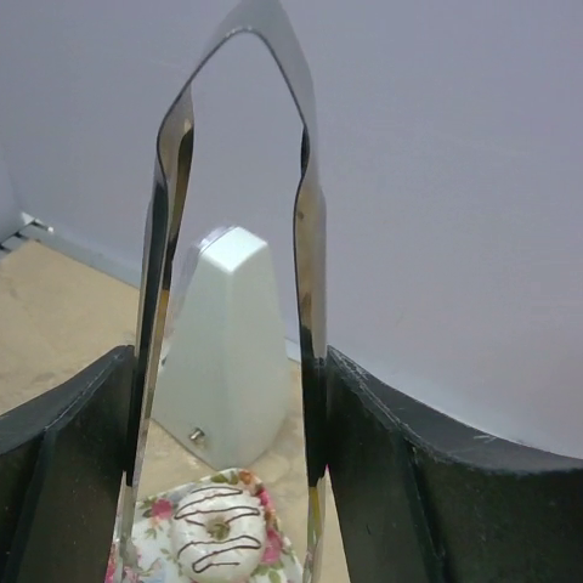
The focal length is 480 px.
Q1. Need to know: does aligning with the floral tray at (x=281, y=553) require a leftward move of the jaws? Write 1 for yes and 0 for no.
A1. 0

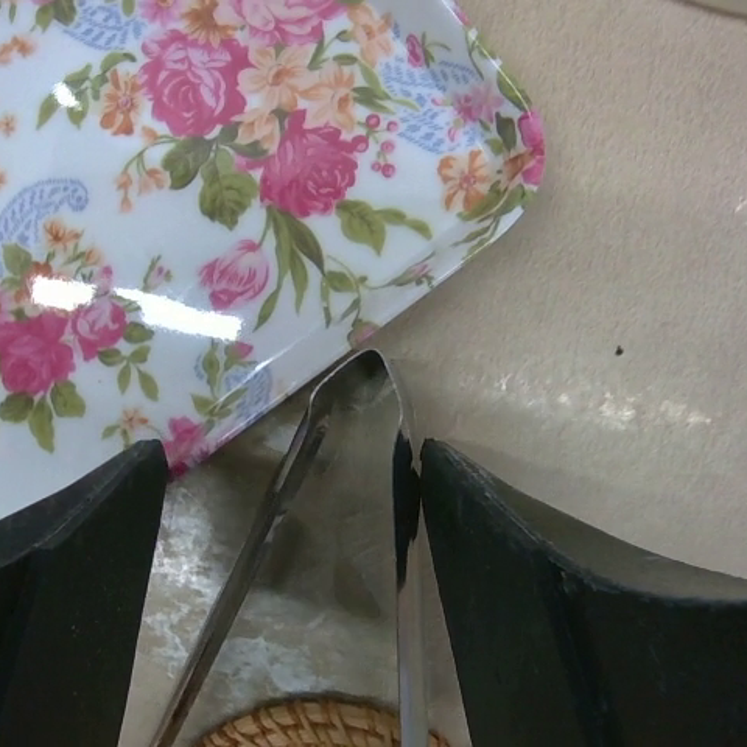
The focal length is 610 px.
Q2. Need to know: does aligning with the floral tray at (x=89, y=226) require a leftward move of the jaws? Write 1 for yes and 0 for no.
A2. 1

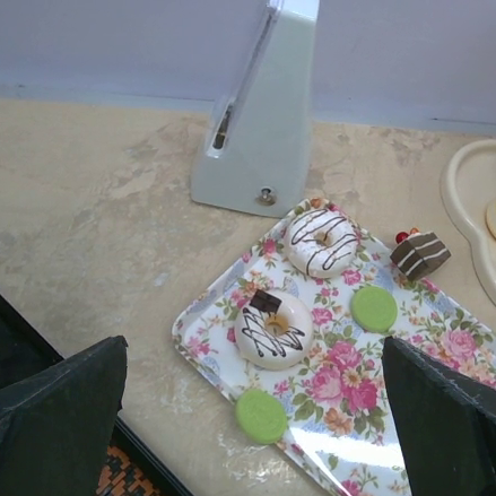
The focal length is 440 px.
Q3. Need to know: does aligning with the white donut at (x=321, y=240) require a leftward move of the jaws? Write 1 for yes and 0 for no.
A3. 0

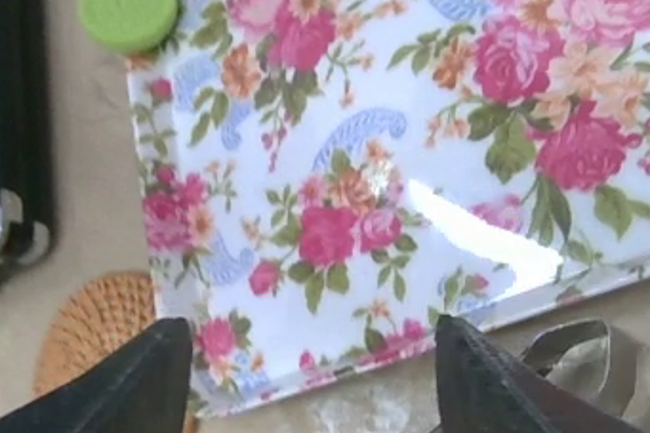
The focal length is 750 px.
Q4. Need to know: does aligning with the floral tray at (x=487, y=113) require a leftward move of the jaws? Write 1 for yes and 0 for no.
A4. 0

